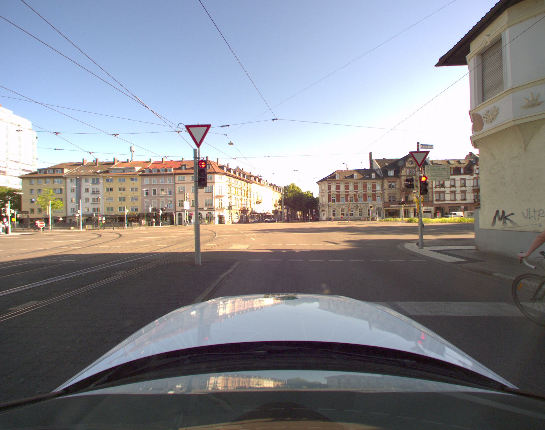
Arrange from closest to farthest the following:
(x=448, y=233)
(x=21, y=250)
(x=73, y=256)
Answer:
(x=73, y=256)
(x=21, y=250)
(x=448, y=233)

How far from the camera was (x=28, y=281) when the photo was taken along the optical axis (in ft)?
16.4

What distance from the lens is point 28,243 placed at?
1508 centimetres

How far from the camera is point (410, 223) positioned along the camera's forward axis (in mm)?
27213

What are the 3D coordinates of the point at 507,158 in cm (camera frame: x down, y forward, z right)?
(-179, 641, 751)

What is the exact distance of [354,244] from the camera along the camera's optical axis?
1034 centimetres

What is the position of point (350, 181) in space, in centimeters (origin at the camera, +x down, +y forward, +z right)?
(-912, 5691, 2181)

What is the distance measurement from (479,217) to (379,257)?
13.2 ft

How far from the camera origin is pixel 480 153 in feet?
23.9

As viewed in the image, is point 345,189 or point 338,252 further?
point 345,189

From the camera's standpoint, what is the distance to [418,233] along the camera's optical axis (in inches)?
596

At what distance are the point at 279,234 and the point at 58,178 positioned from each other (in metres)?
76.4

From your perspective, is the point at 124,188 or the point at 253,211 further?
the point at 253,211

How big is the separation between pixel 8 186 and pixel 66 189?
1611 inches

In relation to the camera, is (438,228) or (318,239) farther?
(438,228)

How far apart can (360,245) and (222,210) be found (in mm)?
52673

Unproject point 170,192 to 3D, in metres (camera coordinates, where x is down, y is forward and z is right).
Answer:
(-6.20, 59.46, -28.88)

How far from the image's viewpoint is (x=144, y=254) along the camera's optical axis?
27.4 ft

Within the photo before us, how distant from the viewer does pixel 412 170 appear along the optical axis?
5573 cm

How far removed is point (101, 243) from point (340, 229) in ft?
61.2

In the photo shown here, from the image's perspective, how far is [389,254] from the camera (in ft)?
25.4

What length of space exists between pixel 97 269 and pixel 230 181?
193ft

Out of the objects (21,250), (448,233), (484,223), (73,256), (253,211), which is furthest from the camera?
(253,211)
